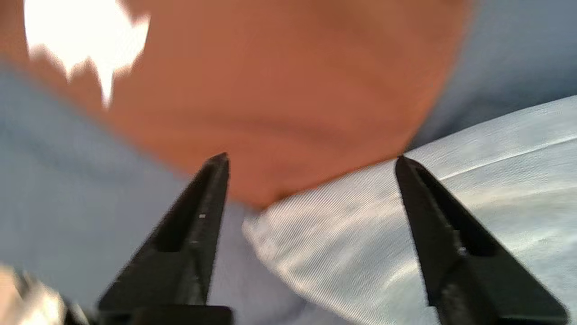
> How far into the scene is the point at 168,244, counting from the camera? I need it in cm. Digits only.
7.1
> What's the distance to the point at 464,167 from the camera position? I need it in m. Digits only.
0.184
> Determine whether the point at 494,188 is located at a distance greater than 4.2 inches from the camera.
Yes.
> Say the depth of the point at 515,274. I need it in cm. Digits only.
6.5
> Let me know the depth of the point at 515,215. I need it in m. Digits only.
0.198
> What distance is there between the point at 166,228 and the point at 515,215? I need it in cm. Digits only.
22.5
